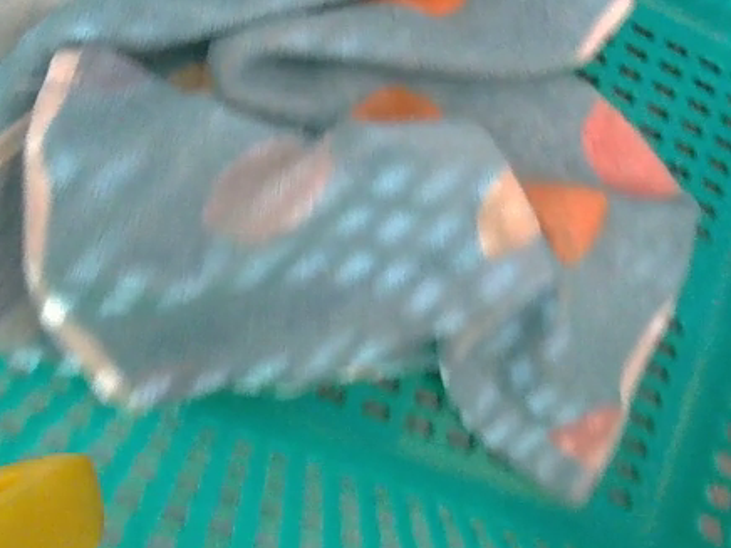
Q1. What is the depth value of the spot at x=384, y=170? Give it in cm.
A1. Close to 17.3 cm.

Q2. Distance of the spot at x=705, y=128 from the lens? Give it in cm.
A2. Depth: 23.5 cm.

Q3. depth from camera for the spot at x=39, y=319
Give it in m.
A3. Around 0.184 m.

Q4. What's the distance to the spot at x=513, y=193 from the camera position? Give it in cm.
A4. It's 18.3 cm away.

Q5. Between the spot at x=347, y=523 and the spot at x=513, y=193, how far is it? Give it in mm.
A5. That's roughly 99 mm.

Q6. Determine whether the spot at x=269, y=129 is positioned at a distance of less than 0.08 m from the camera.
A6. No

